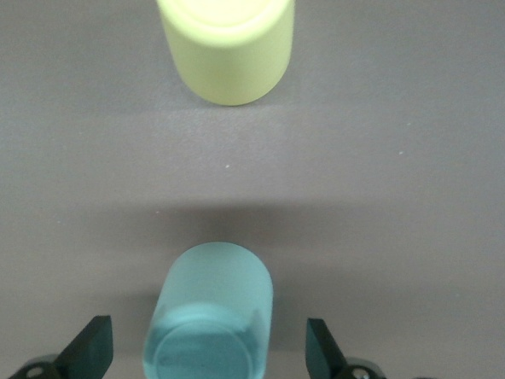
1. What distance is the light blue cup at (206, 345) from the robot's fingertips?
2.4cm.
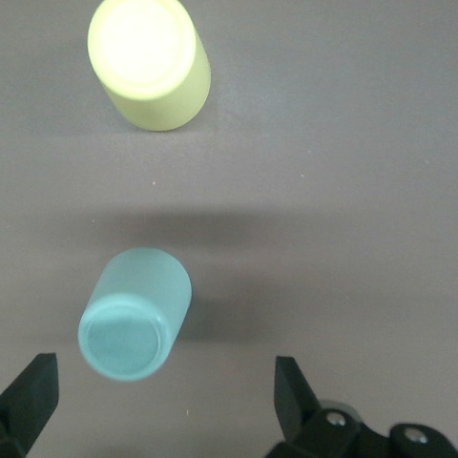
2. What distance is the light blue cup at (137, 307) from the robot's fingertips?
5.3cm.
